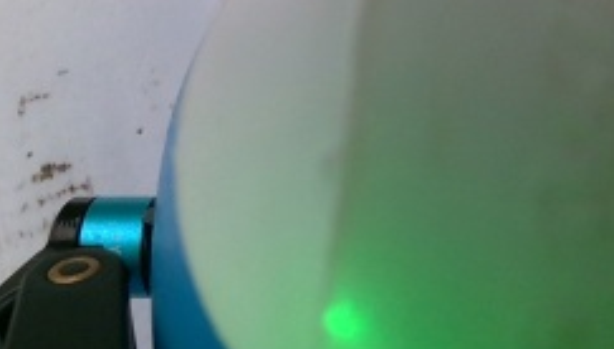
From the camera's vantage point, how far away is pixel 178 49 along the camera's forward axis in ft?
0.784

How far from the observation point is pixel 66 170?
23.1 centimetres

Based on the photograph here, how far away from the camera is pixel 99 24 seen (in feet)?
0.799

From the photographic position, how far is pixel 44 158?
0.232m

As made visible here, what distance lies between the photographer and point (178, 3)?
0.800 feet

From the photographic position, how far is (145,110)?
0.234 metres

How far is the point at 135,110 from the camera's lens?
0.234 meters

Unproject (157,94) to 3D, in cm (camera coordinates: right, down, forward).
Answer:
(-6.3, -3.4, 23.5)

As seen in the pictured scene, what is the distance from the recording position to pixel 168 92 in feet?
0.771

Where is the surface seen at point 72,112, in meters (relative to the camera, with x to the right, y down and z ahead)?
(-0.100, -0.026, 0.236)

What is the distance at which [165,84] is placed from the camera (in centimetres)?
23.6
